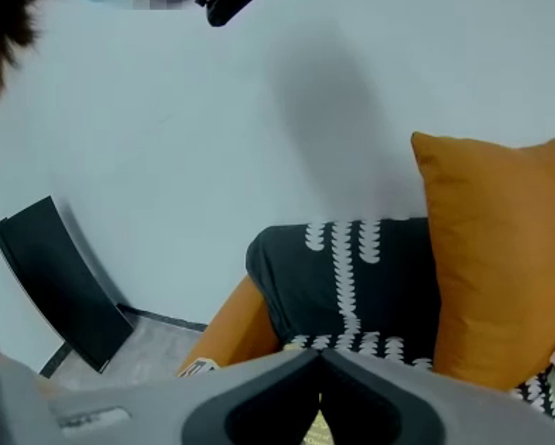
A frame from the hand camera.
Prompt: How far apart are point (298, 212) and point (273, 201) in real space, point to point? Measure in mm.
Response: roughly 74mm

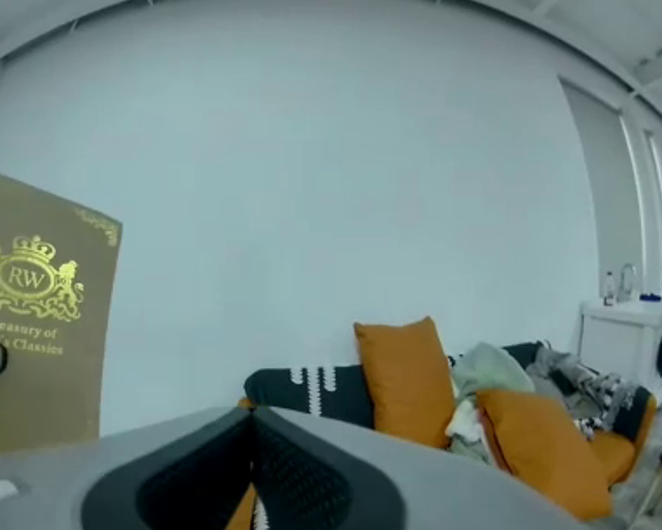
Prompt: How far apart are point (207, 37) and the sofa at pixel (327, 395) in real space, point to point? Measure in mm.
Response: roughly 1819mm

